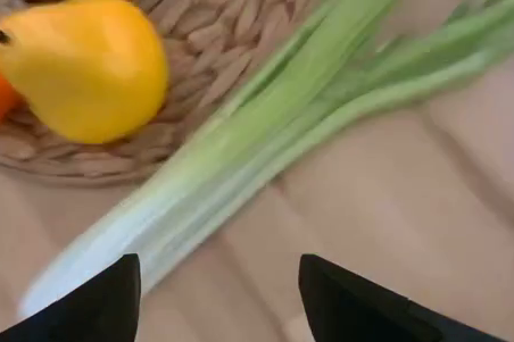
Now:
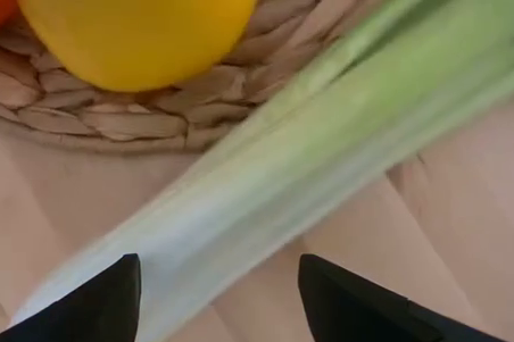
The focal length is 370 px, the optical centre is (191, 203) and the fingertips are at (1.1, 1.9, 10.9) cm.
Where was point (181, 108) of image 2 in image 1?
[133, 152]
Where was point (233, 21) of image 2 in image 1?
[154, 96]
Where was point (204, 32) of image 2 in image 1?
[135, 103]
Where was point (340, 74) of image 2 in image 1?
[220, 125]
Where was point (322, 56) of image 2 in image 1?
[214, 114]
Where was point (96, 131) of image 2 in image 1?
[77, 171]
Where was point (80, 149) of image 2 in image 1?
[68, 185]
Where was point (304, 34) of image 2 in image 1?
[208, 99]
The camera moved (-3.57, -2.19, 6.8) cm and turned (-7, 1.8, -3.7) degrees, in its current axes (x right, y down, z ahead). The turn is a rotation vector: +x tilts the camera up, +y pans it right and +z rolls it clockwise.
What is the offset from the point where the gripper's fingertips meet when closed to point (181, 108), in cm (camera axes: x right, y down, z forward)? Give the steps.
Match in image 1: (133, 152)
Lens distortion: small
Without the rotation = (133, 152) rotated by (7, -1.8, 3.7) degrees = (124, 100)
Shift in x = 124 - 181 = -57 px
Pixels from centre = 124 - 191 = -67 px
Depth = (focal length · move right - pixels from centre · move ahead) / shift = (370 · (-3.57) - (-67) · 6.8) / (-57) = (-1320.9 - (-455.6)) / (-57) = -865.3 / (-57) = 15.2 cm
Right of the camera = (x - centre x) · depth / focal length = (181 - 191) · 15.2 / 370 = -0.4 cm
Down from the camera = (y - centre y) · depth / focal length = (108 - 203) · 15.2 / 370 = -3.9 cm
From the fingertips = (right, down, depth) - fingertips = (-0.4, -3.9, 15.2) - (1.1, 1.9, 10.9) = (-1.5, -5.8, 4.3) cm
Between the fingers? no
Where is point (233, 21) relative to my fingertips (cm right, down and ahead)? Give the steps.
Match in image 1: (154, 96)
Lens distortion: small
Without the rotation = (154, 96) rotated by (7, -1.8, 3.7) degrees = (149, 42)
Shift in x = 149 - 233 = -84 px
Pixels from centre = 149 - 191 = -42 px
Depth = (focal length · move right - pixels from centre · move ahead) / shift = (370 · (-3.57) - (-42) · 6.8) / (-84) = (-1320.9 - (-285.6)) / (-84) = -1035.3 / (-84) = 12.3 cm
Right of the camera = (x - centre x) · depth / focal length = (233 - 191) · 12.3 / 370 = 1.4 cm
Down from the camera = (y - centre y) · depth / focal length = (21 - 203) · 12.3 / 370 = -6.1 cm
From the fingertips = (right, down, depth) - fingertips = (1.4, -6.1, 12.3) - (1.1, 1.9, 10.9) = (0.3, -8.0, 1.4) cm
Between the fingers? no
